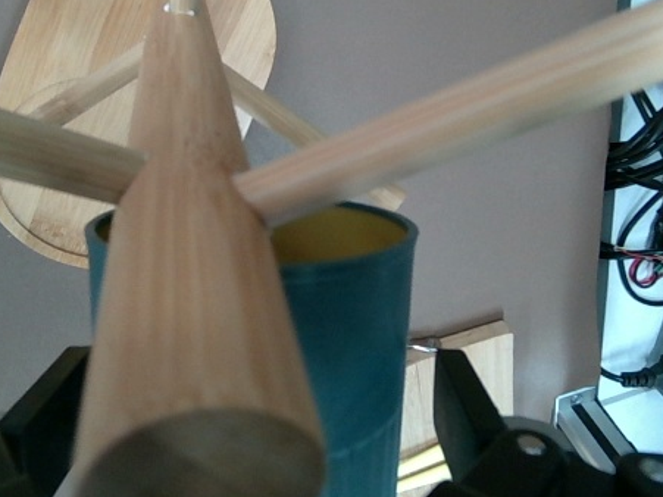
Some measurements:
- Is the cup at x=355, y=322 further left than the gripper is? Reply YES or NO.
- NO
